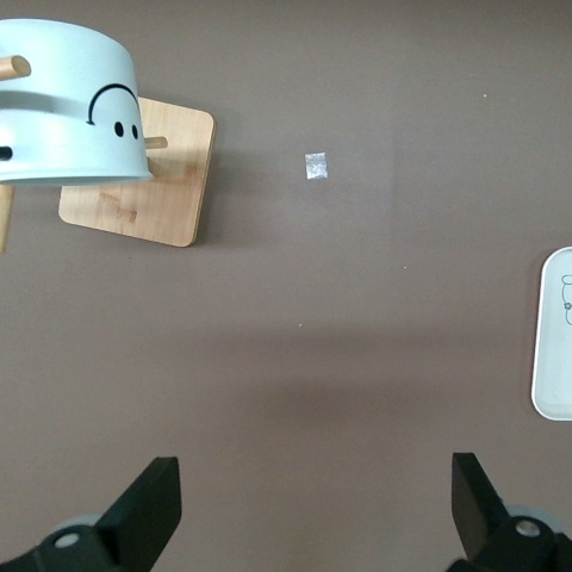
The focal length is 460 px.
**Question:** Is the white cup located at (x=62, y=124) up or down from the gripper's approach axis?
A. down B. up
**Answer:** B. up

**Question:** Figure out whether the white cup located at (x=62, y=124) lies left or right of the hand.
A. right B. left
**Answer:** B. left

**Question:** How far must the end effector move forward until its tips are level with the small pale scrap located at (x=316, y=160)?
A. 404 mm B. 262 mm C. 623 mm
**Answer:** A. 404 mm

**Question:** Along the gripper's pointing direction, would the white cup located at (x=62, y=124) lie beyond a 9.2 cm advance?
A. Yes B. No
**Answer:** A. Yes

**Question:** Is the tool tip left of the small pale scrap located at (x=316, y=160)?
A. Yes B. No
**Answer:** B. No

